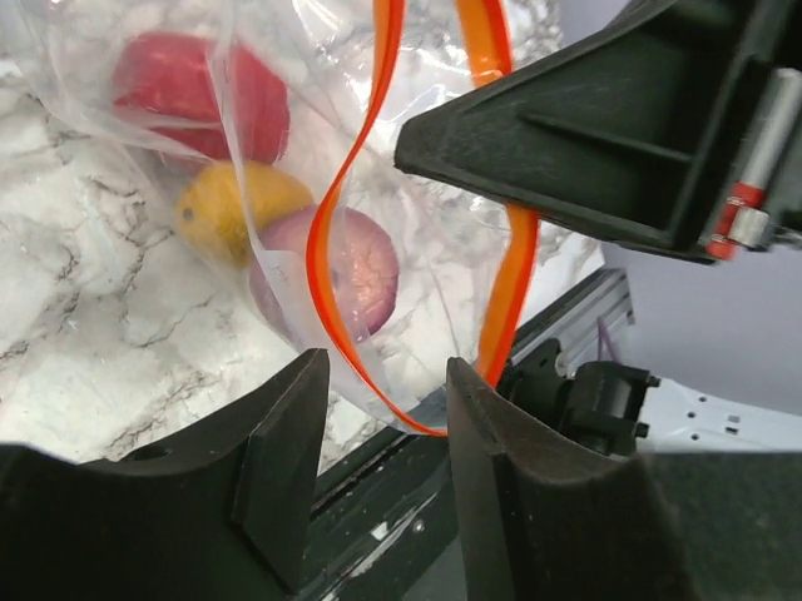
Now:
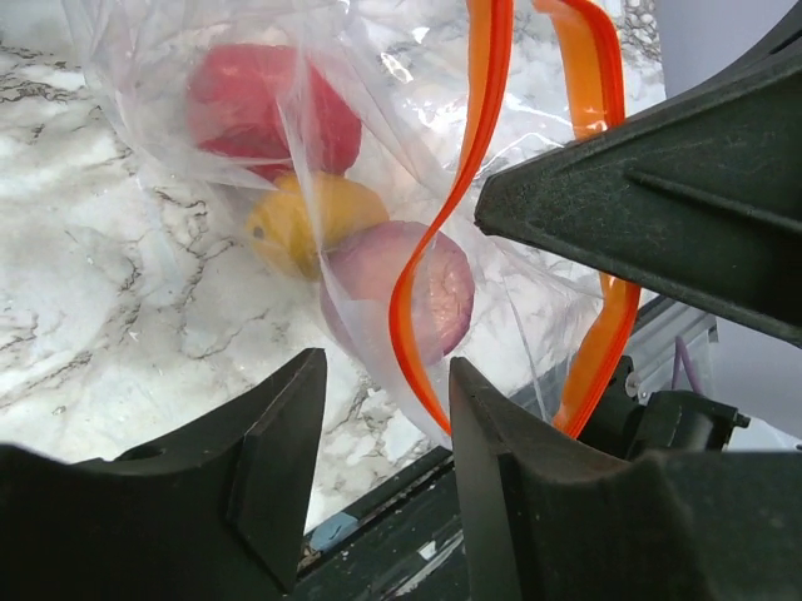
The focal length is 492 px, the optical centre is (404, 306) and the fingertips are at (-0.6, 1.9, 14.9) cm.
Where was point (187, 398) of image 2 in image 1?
[132, 387]
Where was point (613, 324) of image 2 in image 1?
[522, 257]
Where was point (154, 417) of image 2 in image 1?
[98, 407]
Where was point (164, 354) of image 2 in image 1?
[106, 343]
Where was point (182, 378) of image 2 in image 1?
[125, 367]
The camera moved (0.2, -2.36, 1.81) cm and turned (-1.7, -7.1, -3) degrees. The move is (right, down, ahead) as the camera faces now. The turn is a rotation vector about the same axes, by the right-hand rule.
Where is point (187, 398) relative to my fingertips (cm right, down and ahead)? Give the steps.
In image 1: (132, 387)
Lens distortion: small
Corrected for the turn = (132, 387) rotated by (1.7, 7.1, 3) degrees = (205, 356)
Shift in y = 356 − 398 = -42 px
Pixels from centre = 356 − 306 = 50 px
Depth = (focal length × move down − pixels from centre × move ahead) / shift = (492 × (-2.36) − 50 × 1.81) / (-42) = (-1161.12 − 90.5) / (-42) = -1251.62 / (-42) = 29.8 cm
Right of the camera ≈ -13.3 cm
Down from the camera ≈ 5.6 cm
Offset = (right, down, depth) − fingertips = (-13.3, 5.6, 29.8) − (-0.6, 1.9, 14.9) = (-12.7, 3.7, 14.9) cm
Between the fingers? no
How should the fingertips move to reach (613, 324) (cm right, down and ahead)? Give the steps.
In image 1: (522, 257)
Lens distortion: small
Corrected for the turn = (522, 257) rotated by (1.7, 7.1, 3) degrees = (592, 248)
Shift in y = 248 − 324 = -76 px
Pixels from centre = 248 − 306 = -58 px
Depth = (focal length × move down − pixels from centre × move ahead) / shift = (492 × (-2.36) − (-58) × 1.81) / (-76) = (-1161.12 − (-104.98)) / (-76) = -1056.14 / (-76) = 13.9 cm
Right of the camera = (x − centre x) × depth / focal length = (613 − 404) × 13.9 / 492 = 5.9 cm
Down from the camera = (y − centre y) × depth / focal length = (324 − 306) × 13.9 / 492 = 0.5 cm
Offset = (right, down, depth) − fingertips = (5.9, 0.5, 13.9) − (-0.6, 1.9, 14.9) = (6.5, -1.4, -1.0) cm
Between the fingers? no
